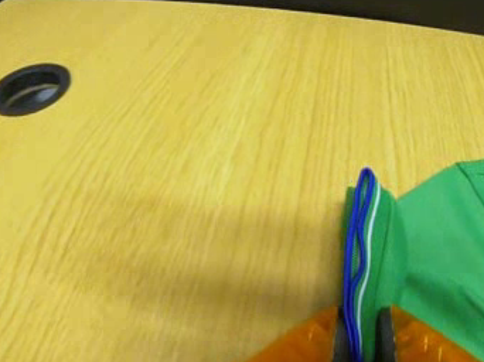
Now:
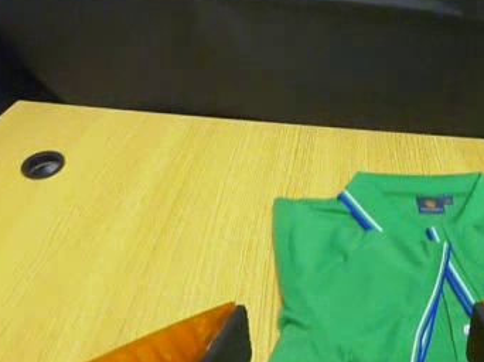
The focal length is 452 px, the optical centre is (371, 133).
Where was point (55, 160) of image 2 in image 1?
[56, 81]
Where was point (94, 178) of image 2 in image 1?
[131, 105]
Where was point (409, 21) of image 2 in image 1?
out of view
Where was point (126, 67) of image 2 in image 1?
out of view
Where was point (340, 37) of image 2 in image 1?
out of view
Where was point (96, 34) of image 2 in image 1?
out of view
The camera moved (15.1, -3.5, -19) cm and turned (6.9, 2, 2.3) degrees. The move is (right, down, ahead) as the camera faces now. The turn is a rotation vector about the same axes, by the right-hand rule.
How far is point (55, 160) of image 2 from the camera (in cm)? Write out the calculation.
Match in image 1: (56, 81)
Lens distortion: too large to triangulate
Depth by eye ~ 40.7 cm
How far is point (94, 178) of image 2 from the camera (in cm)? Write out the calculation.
Match in image 1: (131, 105)
Lens distortion: too large to triangulate
Depth by eye ~ 39.7 cm
